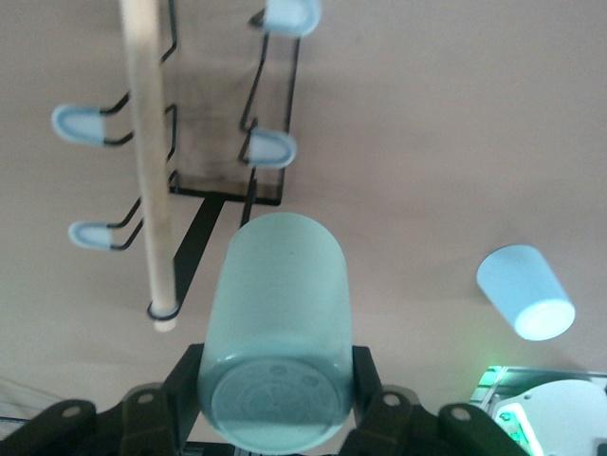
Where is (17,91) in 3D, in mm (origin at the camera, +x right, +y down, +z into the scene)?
(-258, -123, 326)

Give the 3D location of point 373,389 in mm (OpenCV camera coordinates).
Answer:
(22, 53, 121)

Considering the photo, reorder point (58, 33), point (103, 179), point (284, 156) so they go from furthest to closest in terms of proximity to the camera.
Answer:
point (103, 179)
point (58, 33)
point (284, 156)

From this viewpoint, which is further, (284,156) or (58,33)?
(58,33)

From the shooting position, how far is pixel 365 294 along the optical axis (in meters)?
0.453

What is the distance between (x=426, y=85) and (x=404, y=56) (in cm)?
3.3

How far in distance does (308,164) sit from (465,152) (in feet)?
0.500

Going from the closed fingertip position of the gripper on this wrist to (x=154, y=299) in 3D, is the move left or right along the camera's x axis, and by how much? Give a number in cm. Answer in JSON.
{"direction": "left", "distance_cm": 8.2}

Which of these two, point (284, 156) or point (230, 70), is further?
point (230, 70)

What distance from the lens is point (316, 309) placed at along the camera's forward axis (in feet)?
0.435

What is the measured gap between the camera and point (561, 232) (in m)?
0.402

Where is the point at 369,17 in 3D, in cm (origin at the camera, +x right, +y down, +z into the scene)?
(5.1, -17.1, 29.5)

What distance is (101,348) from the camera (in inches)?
20.07

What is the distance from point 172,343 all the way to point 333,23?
1.429 feet

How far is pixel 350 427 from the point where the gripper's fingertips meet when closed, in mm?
438

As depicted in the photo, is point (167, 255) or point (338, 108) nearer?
point (167, 255)

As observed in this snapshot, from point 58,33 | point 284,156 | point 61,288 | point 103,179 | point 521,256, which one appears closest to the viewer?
point 284,156

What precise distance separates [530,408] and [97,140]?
622 mm

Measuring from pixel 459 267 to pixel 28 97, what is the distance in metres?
0.472

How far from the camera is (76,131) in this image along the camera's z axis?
0.192 metres

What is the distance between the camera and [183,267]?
0.268 metres

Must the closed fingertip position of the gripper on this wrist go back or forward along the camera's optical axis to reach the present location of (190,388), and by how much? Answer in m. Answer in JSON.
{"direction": "back", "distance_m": 0.033}

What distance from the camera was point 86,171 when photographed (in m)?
0.367

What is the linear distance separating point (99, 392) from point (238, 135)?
0.482 m

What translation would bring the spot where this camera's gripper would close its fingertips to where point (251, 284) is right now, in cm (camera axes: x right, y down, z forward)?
(-1.0, -3.8, -2.1)

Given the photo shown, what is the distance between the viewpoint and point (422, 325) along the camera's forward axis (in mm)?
481

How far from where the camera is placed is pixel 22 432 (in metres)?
0.098
